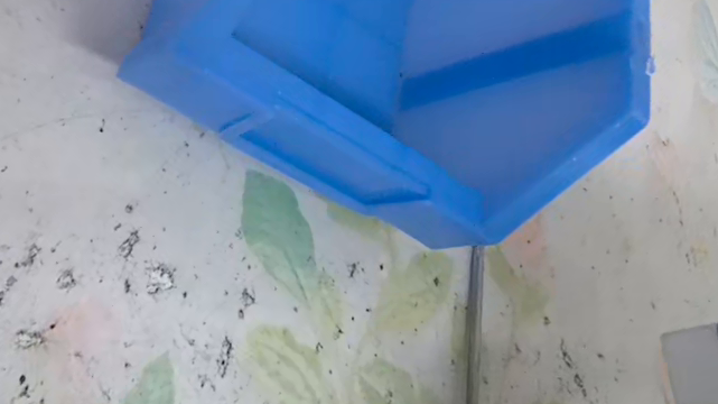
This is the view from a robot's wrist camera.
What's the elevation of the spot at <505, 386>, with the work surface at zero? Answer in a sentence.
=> Measured up from the work surface, the spot at <505, 386> is at 0.0cm.
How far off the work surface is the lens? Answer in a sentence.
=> The camera is 23.3cm above the work surface.
